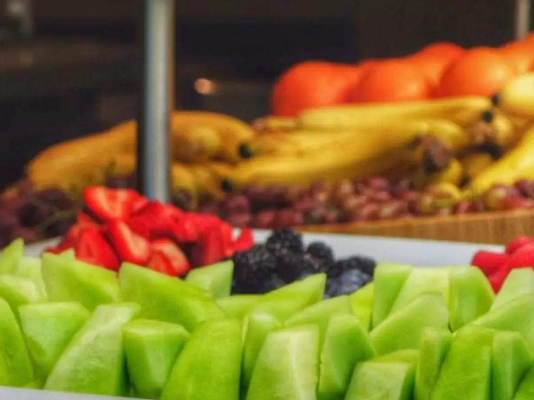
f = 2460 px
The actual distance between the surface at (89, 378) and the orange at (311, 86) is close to 0.79 metres.
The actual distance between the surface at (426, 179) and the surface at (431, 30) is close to 0.29 metres.
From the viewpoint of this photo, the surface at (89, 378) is 1.21 metres away.
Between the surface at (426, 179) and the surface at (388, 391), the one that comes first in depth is the surface at (388, 391).
